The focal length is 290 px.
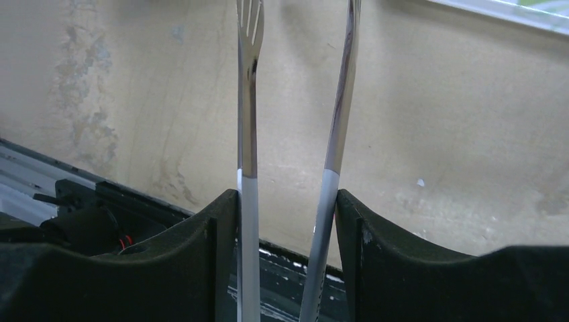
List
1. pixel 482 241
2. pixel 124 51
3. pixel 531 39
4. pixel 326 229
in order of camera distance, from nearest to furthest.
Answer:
pixel 326 229, pixel 531 39, pixel 482 241, pixel 124 51

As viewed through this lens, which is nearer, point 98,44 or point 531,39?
point 531,39

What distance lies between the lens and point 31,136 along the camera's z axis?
0.403 m

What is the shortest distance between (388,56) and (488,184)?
115 millimetres

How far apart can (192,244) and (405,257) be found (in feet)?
0.179

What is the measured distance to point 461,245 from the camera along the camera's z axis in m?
0.217

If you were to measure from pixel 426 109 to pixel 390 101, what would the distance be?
0.083 feet

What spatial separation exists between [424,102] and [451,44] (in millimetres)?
41

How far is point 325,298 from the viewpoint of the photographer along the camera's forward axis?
270 mm

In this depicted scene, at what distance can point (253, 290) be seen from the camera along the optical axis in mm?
130

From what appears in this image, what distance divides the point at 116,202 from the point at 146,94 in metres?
0.143

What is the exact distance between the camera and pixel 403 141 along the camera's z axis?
217 mm

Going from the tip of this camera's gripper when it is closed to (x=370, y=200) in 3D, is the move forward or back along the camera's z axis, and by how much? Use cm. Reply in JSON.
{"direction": "forward", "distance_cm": 8.8}

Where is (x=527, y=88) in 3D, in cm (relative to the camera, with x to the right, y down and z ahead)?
(15.1, -4.8, 18.1)

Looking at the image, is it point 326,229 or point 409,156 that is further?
point 409,156

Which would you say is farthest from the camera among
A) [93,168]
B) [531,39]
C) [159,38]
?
[93,168]

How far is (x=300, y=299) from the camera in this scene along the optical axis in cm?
28.0

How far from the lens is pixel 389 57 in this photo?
0.208 metres

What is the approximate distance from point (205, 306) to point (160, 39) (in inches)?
10.81

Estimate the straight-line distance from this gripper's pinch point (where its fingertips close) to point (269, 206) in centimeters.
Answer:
13.1

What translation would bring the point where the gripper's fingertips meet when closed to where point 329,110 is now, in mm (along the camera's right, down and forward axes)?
(33, -60, 84)

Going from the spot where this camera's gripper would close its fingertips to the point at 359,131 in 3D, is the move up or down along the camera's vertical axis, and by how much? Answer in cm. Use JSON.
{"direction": "up", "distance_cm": 4.2}

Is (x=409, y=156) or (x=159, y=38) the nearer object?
(x=409, y=156)

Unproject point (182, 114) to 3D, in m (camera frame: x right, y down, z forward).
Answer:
(-0.109, -0.051, 0.292)

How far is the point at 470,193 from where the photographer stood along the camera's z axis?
207 mm

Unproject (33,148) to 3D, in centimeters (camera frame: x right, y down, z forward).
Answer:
(-36.8, -2.3, 40.9)

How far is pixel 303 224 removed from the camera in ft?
0.874
